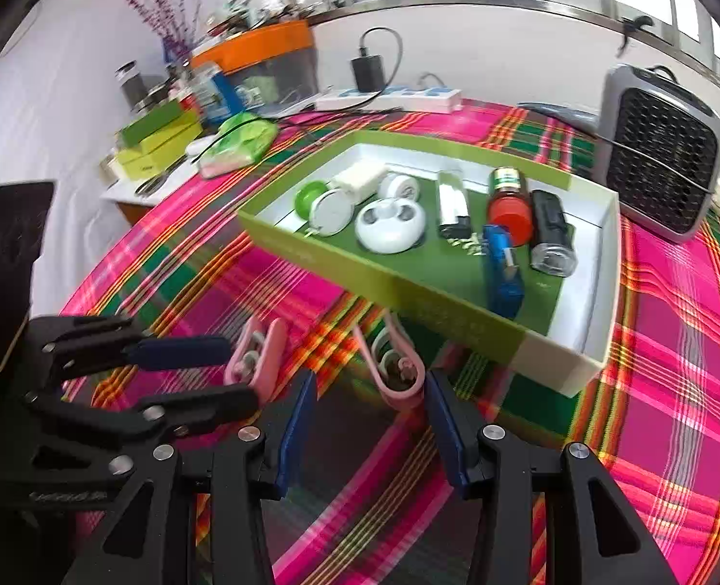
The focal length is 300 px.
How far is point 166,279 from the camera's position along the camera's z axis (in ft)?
0.764

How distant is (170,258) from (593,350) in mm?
340

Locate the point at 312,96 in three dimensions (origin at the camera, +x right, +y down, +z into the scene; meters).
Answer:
(-0.122, -0.494, 0.628)

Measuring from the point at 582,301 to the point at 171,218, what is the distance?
1.398 ft

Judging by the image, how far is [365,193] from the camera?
0.225 m

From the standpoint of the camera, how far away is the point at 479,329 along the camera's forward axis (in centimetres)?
11.9

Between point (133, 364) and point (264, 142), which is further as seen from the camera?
point (264, 142)

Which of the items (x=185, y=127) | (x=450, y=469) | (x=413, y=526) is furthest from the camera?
(x=185, y=127)

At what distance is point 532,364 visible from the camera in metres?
0.111

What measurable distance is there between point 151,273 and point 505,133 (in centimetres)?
43.1

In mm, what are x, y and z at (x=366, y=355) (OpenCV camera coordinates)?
(3, 31, 145)

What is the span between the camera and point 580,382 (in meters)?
0.096

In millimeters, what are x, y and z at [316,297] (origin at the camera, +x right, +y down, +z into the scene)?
(-27, 3, 181)

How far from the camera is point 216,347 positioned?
14.8 centimetres

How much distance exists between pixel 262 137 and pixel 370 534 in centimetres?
44.5

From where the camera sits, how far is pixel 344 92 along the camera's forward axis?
461 mm

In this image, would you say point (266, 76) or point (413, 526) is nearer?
point (413, 526)

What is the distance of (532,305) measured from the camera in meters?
0.144

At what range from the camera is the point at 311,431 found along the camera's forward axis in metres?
0.128

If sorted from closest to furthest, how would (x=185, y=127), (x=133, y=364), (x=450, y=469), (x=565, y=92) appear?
(x=450, y=469), (x=133, y=364), (x=565, y=92), (x=185, y=127)

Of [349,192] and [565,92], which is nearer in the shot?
[349,192]

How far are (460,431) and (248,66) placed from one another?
0.704 meters

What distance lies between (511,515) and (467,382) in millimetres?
86
